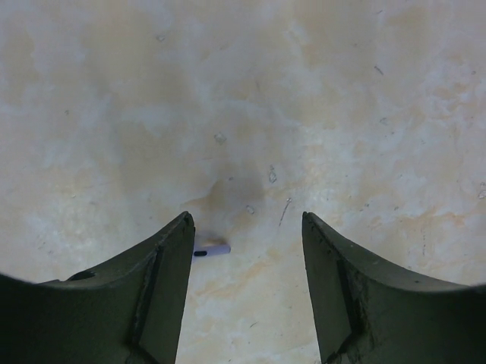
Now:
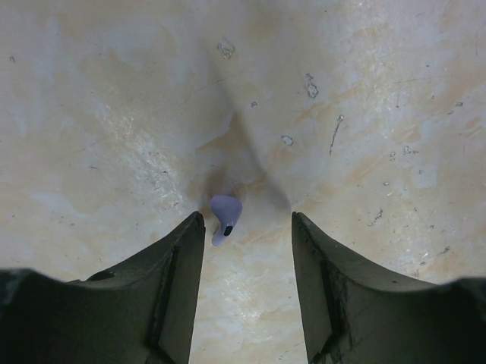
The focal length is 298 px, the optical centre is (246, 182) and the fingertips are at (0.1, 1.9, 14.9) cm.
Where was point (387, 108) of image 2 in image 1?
[321, 199]
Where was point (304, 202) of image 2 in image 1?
[256, 263]
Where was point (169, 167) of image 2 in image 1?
[156, 214]
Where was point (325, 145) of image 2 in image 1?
[276, 219]
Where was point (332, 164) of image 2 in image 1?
[280, 234]
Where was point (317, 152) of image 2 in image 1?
[270, 222]
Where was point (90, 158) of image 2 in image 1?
[94, 194]
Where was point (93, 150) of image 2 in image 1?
[100, 189]
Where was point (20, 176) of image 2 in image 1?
[25, 199]
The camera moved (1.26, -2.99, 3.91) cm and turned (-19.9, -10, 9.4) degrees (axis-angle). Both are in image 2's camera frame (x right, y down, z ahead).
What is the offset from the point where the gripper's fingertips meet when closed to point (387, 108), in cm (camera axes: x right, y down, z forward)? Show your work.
In image 1: (321, 199)
Lens distortion: small
With the camera's turn undone = (321, 199) rotated by (19.9, 10, -9.4) degrees = (378, 72)
Shift in y = 72 - 108 = -36 px
Pixels from centre = 72 - 182 = -110 px
Depth = (focal length * move down - pixels from centre * move ahead) / shift = (298 * (-2.99) - (-110) * 3.91) / (-36) = (-891.02 - (-430.1)) / (-36) = -460.92 / (-36) = 12.8 cm
Right of the camera = (x - centre x) * depth / focal length = (387 - 246) * 12.8 / 298 = 6.1 cm
Down from the camera = (y - centre y) * depth / focal length = (108 - 182) * 12.8 / 298 = -3.2 cm
From the fingertips = (right, down, depth) - fingertips = (6.1, -3.2, 12.8) - (0.1, 1.9, 14.9) = (6.0, -5.1, -2.1) cm
Would closing now pinch that exact spot? no
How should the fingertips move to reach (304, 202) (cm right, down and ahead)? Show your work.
In image 1: (256, 263)
Lens distortion: small
With the camera's turn undone = (256, 263) rotated by (19.9, 10, -9.4) degrees = (313, 151)
Shift in y = 151 - 202 = -51 px
Pixels from centre = 151 - 182 = -31 px
Depth = (focal length * move down - pixels from centre * move ahead) / shift = (298 * (-2.99) - (-31) * 3.91) / (-51) = (-891.02 - (-121.21)) / (-51) = -769.81 / (-51) = 15.1 cm
Right of the camera = (x - centre x) * depth / focal length = (304 - 246) * 15.1 / 298 = 2.9 cm
Down from the camera = (y - centre y) * depth / focal length = (202 - 182) * 15.1 / 298 = 1.0 cm
From the fingertips = (right, down, depth) - fingertips = (2.9, 1.0, 15.1) - (0.1, 1.9, 14.9) = (2.8, -0.9, 0.2) cm
Would closing now pinch that exact spot? maybe
